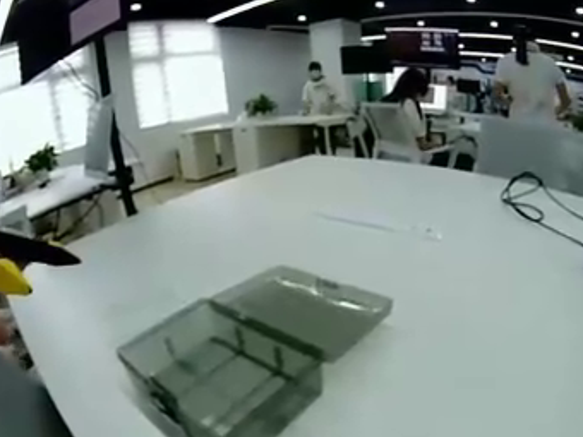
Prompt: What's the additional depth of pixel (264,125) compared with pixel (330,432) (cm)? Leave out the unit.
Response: 377.7

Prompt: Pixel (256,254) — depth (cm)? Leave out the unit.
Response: 58.2

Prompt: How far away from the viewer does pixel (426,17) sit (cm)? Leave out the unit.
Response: 499.4

